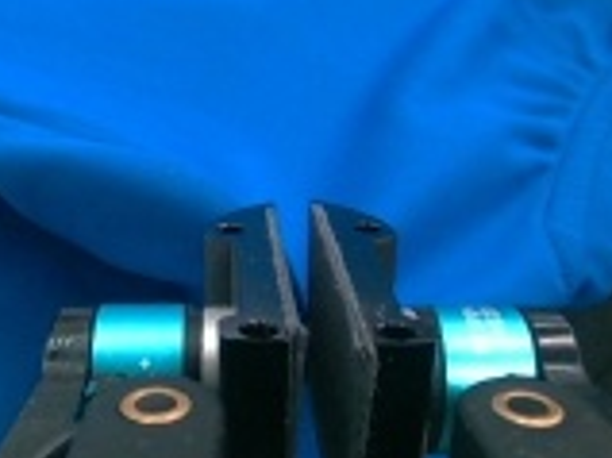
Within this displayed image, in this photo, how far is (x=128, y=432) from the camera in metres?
0.068

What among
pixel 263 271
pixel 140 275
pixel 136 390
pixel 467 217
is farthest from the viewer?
pixel 467 217

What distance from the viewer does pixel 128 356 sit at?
3.37 inches

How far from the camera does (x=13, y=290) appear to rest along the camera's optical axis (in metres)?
0.155

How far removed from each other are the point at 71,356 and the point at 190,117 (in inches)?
4.27

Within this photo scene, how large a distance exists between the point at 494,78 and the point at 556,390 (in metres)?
0.159

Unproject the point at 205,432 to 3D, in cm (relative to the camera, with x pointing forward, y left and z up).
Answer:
(6.9, 0.8, -1.7)

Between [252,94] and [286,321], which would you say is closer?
[286,321]

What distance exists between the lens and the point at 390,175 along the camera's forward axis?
0.194 metres

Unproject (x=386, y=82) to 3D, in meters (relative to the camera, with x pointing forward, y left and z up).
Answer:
(0.211, -0.019, 0.036)

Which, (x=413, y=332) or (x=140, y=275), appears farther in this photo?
(x=140, y=275)

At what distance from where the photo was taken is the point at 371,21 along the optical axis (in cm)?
21.9

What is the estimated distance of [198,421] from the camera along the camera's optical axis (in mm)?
70

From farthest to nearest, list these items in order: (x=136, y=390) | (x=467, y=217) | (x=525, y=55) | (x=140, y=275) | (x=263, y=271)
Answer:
(x=525, y=55) > (x=467, y=217) > (x=140, y=275) > (x=263, y=271) > (x=136, y=390)

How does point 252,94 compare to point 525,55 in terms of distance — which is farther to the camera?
point 525,55

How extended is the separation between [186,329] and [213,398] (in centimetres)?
1.7

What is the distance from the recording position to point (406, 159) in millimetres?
197

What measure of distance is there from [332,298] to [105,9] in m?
0.124

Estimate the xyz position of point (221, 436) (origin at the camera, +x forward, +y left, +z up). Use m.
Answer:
(0.069, 0.007, -0.017)

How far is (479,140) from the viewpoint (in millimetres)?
206

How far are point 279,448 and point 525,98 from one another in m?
0.162

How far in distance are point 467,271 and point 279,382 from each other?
0.358 feet

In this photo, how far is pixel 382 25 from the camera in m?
0.220
